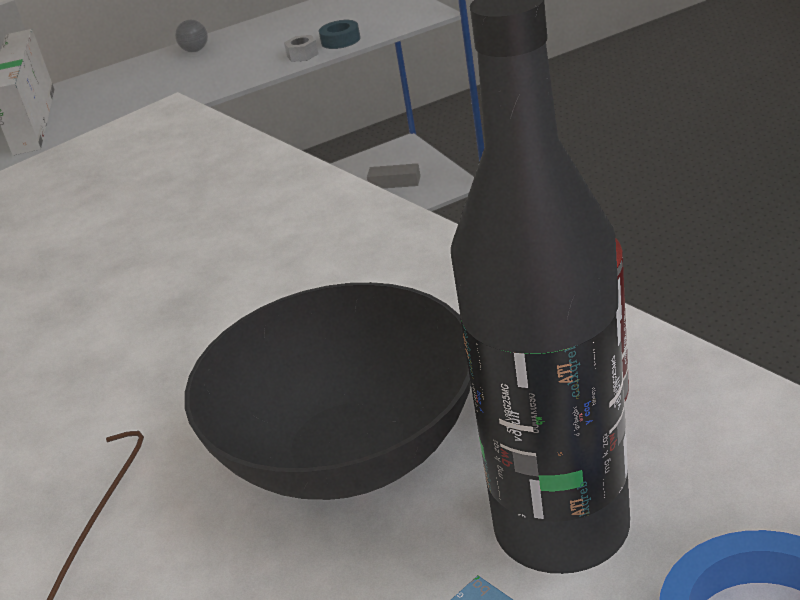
1. Camera-to-bowl seen at x=331, y=389 range?
[1] 9.8cm
[2] 72.4cm
[3] 37.1cm
[4] 19.0cm
2
2. how far is pixel x=206, y=358 from the bowl seen at x=331, y=389 in real life
[1] 4.9cm
[2] 2.7cm
[3] 8.9cm
3
3. how much further is pixel x=574, y=129 than the bottle seen at x=540, y=315 from the cam
[1] 62.7cm
[2] 244.3cm
[3] 155.3cm
[4] 98.7cm
2
4. What is the distance between the camera and pixel x=459, y=348?
[1] 498.7cm
[2] 67.2cm
[3] 255.7cm
[4] 131.1cm
2
